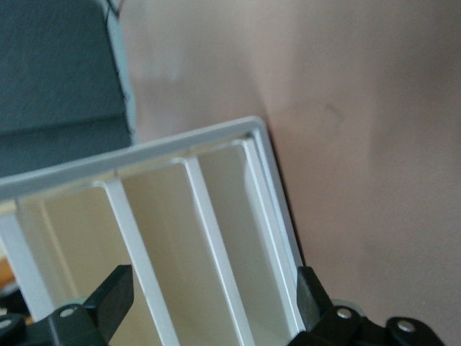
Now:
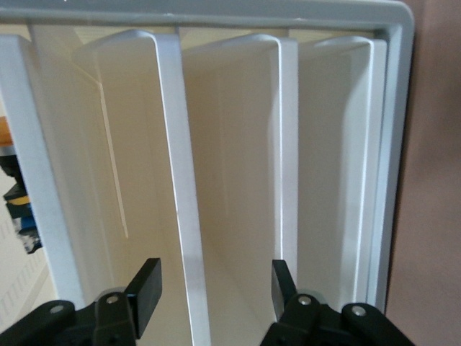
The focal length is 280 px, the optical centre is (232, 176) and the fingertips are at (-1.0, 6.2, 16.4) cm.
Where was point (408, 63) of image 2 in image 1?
[270, 147]
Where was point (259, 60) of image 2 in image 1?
[175, 172]
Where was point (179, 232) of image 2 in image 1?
[149, 309]
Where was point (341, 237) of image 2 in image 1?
[271, 269]
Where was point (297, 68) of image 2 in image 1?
[200, 170]
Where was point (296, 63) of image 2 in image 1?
[199, 168]
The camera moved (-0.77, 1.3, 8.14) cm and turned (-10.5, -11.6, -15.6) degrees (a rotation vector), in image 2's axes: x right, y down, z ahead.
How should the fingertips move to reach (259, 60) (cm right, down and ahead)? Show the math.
In image 1: (175, 172)
Lens distortion: small
Without the rotation = (175, 172) rotated by (10.5, 11.6, 15.6) degrees = (241, 113)
Disparity in y = 113 - 60 = 53 px
Pixels from centre = 113 - 176 = -63 px
Depth = (focal length * move down - pixels from centre * move ahead) / disparity = (280 * 1.3 - (-63) * 8.14) / 53 = (364 - (-512.82)) / 53 = 876.82 / 53 = 16.5 cm
Right of the camera = (x - centre x) * depth / focal length = (259 - 232) * 16.5 / 280 = 1.6 cm
Down from the camera = (y - centre y) * depth / focal length = (60 - 176) * 16.5 / 280 = -6.8 cm
Offset = (right, down, depth) - fingertips = (1.6, -6.8, 16.5) - (-1.0, 6.2, 16.4) = (2.6, -13.0, 0.1) cm
Is that point where the fingertips would close? no
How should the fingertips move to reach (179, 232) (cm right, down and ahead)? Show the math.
In image 1: (149, 309)
Lens distortion: small, but the shift is too small to rely on once the turn is undone
Depth by eye: about 15.1 cm
Right of the camera = (x - centre x) * depth / focal length = (179 - 232) * 15.1 / 280 = -2.9 cm
Down from the camera = (y - centre y) * depth / focal length = (232 - 176) * 15.1 / 280 = 3.0 cm
Offset = (right, down, depth) - fingertips = (-2.9, 3.0, 15.1) - (-1.0, 6.2, 16.4) = (-1.9, -3.2, -1.3) cm
Is that point where the fingertips would close? no
